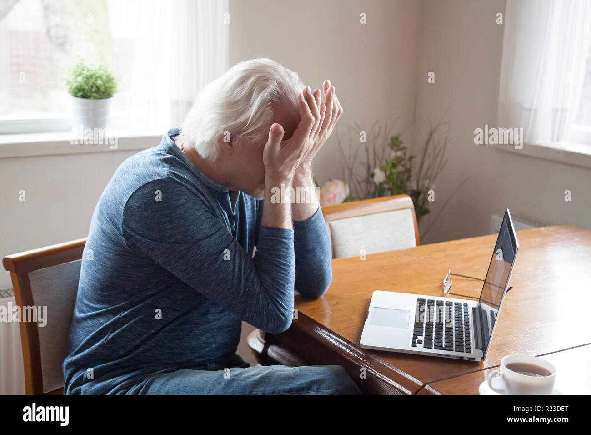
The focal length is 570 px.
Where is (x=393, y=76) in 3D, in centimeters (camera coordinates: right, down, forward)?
(52, -75, 303)

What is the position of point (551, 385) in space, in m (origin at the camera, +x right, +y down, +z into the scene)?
(0.42, 0.27, 0.93)

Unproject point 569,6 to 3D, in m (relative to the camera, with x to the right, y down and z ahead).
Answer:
(1.09, -0.84, 2.27)

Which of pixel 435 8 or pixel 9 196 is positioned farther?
pixel 435 8

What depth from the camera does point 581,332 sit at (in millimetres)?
1230

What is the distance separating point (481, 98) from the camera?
9.00 ft

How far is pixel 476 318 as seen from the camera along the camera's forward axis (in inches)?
49.7

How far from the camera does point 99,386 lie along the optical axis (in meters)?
1.19

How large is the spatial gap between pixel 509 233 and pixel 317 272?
0.45 meters

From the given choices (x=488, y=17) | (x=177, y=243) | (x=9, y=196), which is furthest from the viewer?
(x=488, y=17)

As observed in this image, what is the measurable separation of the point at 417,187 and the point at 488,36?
78 cm

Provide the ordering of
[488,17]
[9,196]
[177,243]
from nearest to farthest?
[177,243]
[9,196]
[488,17]

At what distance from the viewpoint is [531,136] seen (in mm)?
2461

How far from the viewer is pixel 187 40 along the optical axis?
7.64ft

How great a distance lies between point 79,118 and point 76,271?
107cm

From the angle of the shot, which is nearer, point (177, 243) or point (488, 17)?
point (177, 243)

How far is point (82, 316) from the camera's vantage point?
50.2 inches

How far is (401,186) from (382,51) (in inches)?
29.0

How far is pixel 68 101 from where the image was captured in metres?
2.36

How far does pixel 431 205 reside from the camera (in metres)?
3.10

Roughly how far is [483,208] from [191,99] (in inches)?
58.3

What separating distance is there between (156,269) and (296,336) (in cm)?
36
